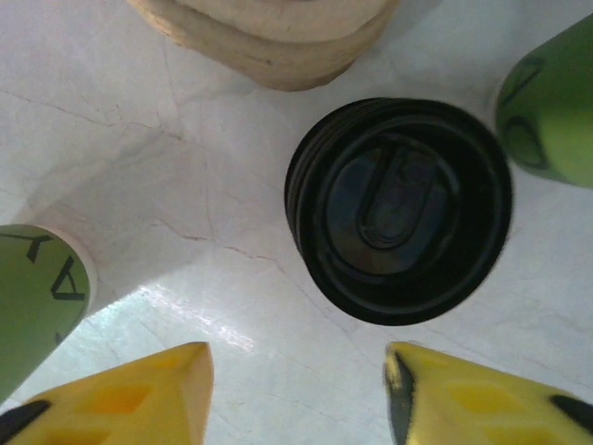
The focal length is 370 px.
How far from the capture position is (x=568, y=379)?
21.9 centimetres

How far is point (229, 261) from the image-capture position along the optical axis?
0.204 metres

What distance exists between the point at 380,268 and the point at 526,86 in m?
0.099

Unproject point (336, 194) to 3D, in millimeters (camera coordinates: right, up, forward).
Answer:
(19, 13, 156)

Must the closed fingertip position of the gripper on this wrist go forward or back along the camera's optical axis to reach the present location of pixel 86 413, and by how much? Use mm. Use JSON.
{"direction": "back", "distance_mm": 33}

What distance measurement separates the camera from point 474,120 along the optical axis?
0.455ft

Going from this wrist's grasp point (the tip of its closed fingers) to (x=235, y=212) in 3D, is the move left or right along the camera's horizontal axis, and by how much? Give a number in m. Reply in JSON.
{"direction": "left", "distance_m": 0.032}

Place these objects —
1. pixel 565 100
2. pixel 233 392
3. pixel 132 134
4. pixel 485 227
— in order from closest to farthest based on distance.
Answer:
pixel 565 100 → pixel 485 227 → pixel 132 134 → pixel 233 392

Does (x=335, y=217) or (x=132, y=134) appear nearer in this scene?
(x=335, y=217)

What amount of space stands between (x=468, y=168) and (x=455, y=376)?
0.107 m

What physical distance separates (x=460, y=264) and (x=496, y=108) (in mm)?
81

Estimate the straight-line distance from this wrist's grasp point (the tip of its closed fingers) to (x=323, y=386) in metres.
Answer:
0.141

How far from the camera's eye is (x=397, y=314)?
5.91 inches

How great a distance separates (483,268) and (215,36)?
0.136 metres

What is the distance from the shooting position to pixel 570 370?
8.59 inches

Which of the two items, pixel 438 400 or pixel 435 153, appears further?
pixel 435 153

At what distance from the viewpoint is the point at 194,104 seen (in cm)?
18.8

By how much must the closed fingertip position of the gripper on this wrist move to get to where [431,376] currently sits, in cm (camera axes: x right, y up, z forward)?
(2.5, 0.6, -2.3)

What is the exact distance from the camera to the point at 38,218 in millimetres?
198

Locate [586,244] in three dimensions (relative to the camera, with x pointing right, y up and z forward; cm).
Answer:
(16.6, -1.2, 20.4)

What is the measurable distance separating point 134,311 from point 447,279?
0.551 feet

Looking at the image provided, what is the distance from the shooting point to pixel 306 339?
212 millimetres

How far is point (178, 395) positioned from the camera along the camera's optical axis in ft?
0.227

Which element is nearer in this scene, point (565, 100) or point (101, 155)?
point (565, 100)

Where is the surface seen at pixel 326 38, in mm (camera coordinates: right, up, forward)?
(9, 47, 92)

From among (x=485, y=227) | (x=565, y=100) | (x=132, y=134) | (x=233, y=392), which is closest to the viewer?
(x=565, y=100)

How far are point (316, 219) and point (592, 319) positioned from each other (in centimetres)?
19.3
